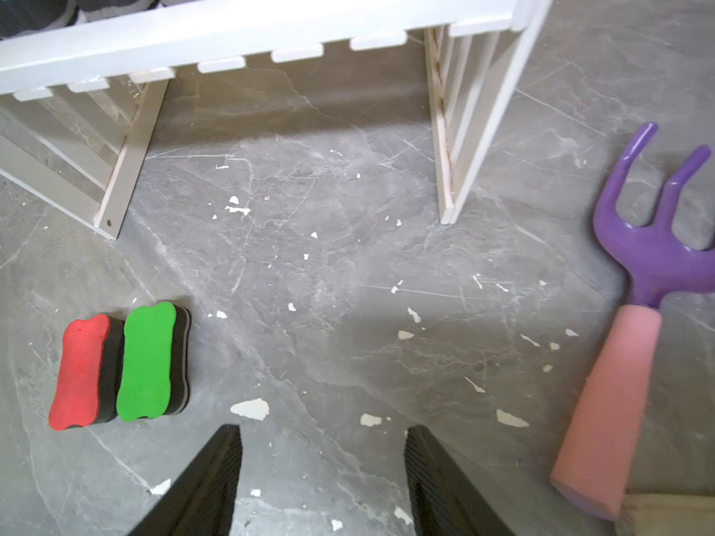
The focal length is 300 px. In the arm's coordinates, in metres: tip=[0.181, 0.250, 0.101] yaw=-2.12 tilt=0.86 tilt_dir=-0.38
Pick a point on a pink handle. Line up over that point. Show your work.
Pink handle: pixel (590, 475)
Where the gripper would land: (349, 422)
Offset right in the image ≈ 0.116 m
Offset up in the image ≈ -0.018 m
Image right, in the arm's axes = (cos(yaw), sin(yaw)) = (cos(-2.12), sin(-2.12)) = (-0.522, -0.853)
Image up, in the arm's axes = (-sin(yaw), cos(yaw)) = (0.853, -0.522)
Move = offset right × image right + offset up × image up = 0.116 × (-0.522, -0.853) + (-0.018) × (0.853, -0.522) = (-0.076, -0.090) m
Goal = tip + move = (0.181, 0.250) + (-0.076, -0.090) = (0.105, 0.160) m
Distance to move = √((-0.076)² + (-0.090)²) = 0.118 m
Lined up to begin with (within 0.02 m)? 0.118 ≥ 0.02, so no
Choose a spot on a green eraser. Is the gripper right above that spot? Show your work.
Green eraser: pixel (154, 387)
Where the gripper would land: (349, 422)
Offset right in the image ≈ -0.123 m
Offset up in the image ≈ 0.016 m
Image right, in the arm's axes = (cos(yaw), sin(yaw)) = (cos(-2.12), sin(-2.12)) = (-0.522, -0.853)
Image up, in the arm's axes = (-sin(yaw), cos(yaw)) = (0.853, -0.522)
Move = offset right × image right + offset up × image up = -0.123 × (-0.522, -0.853) + 0.016 × (0.853, -0.522) = (0.078, 0.097) m
Goal = tip + move = (0.181, 0.250) + (0.078, 0.097) = (0.259, 0.347) m
Distance to move = √(0.078² + 0.097²) = 0.124 m
Lined up (within 0.02 m)? 0.124 ≥ 0.02, so no
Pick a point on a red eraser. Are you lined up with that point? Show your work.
Red eraser: pixel (83, 404)
Where the gripper would land: (349, 422)
Offset right in the image ≈ -0.174 m
Offset up in the image ≈ 0.006 m
Image right, in the arm's axes = (cos(yaw), sin(yaw)) = (cos(-2.12), sin(-2.12)) = (-0.522, -0.853)
Image up, in the arm's axes = (-sin(yaw), cos(yaw)) = (0.853, -0.522)
Move = offset right × image right + offset up × image up = -0.174 × (-0.522, -0.853) + 0.006 × (0.853, -0.522) = (0.096, 0.145) m
Goal = tip + move = (0.181, 0.250) + (0.096, 0.145) = (0.277, 0.395) m
Distance to move = √(0.096² + 0.145²) = 0.174 m
Lined up (within 0.02 m)? 0.174 ≥ 0.02, so no
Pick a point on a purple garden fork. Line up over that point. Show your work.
Purple garden fork: pixel (664, 265)
Where the gripper would land: (349, 422)
Offset right in the image ≈ 0.189 m
Offset up in the image ≈ 0.083 m
Image right, in the arm's axes = (cos(yaw), sin(yaw)) = (cos(-2.12), sin(-2.12)) = (-0.522, -0.853)
Image up, in the arm's axes = (-sin(yaw), cos(yaw)) = (0.853, -0.522)
Move = offset right × image right + offset up × image up = 0.189 × (-0.522, -0.853) + 0.083 × (0.853, -0.522) = (-0.028, -0.205) m
Goal = tip + move = (0.181, 0.250) + (-0.028, -0.205) = (0.153, 0.045) m
Distance to move = √((-0.028)² + (-0.205)²) = 0.207 m
Lined up to begin with (within 0.02 m)? 0.207 ≥ 0.02, so no
